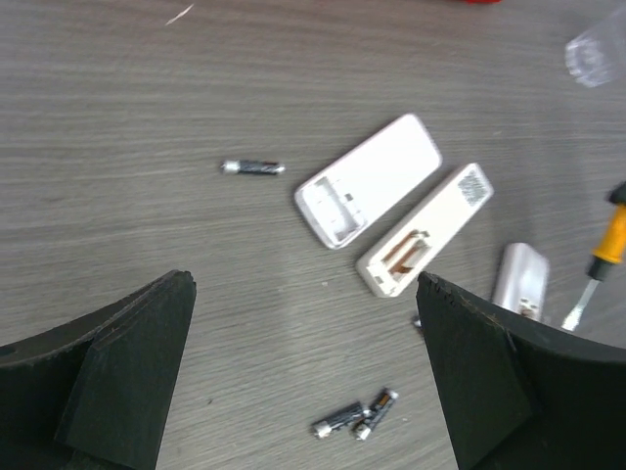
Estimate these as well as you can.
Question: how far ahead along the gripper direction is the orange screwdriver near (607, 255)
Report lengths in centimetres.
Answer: Still 8.1 centimetres.

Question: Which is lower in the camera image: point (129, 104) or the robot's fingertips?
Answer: The robot's fingertips are lower in the camera image.

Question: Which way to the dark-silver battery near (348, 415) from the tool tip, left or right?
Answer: For the dark-silver battery near (348, 415), it's right.

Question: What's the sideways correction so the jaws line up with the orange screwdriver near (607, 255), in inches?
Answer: Maybe 8.4 inches right.

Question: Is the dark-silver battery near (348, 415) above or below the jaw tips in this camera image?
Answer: The dark-silver battery near (348, 415) appears below the jaw tips in the camera image.

